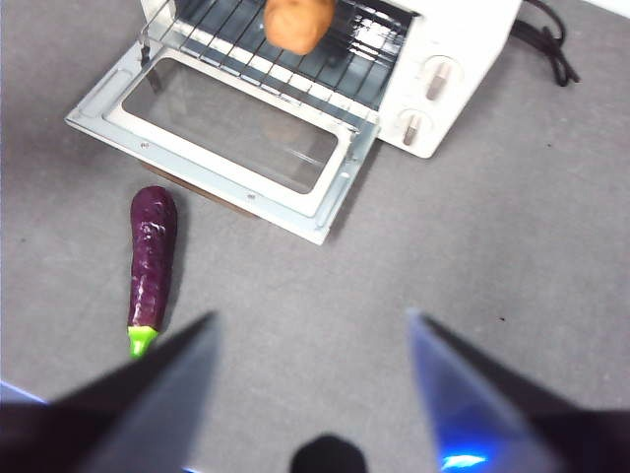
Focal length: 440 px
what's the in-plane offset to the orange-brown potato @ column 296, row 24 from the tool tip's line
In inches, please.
0.9 in left, 4.2 in up.
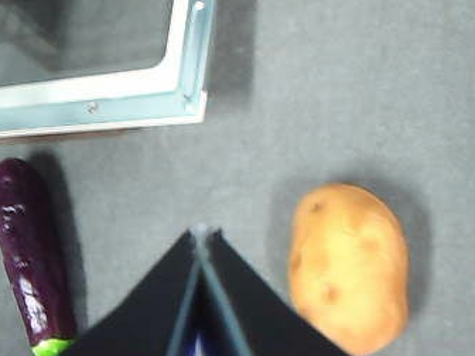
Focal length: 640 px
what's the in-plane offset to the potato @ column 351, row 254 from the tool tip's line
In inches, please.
3.0 in right, 4.4 in down.
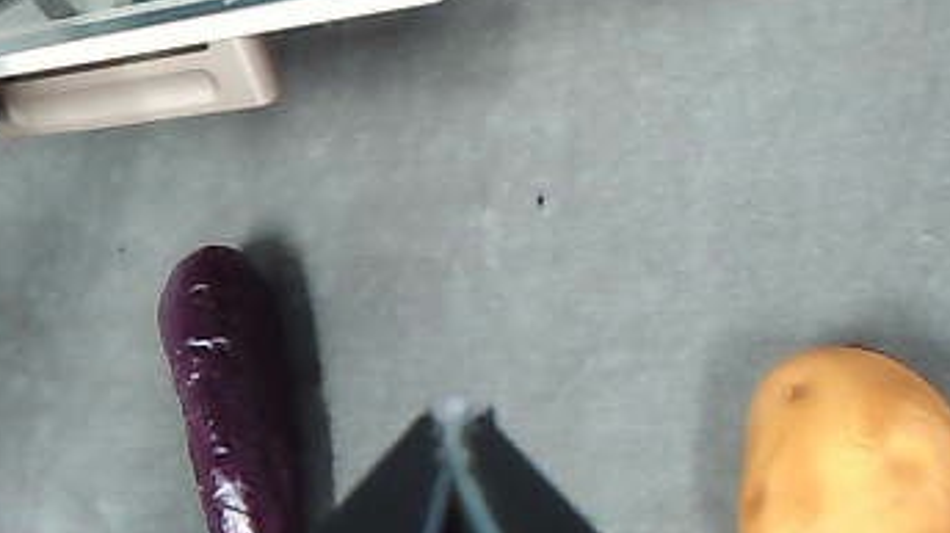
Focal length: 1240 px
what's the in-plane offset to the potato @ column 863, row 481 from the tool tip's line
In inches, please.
4.2 in right, 4.6 in down.
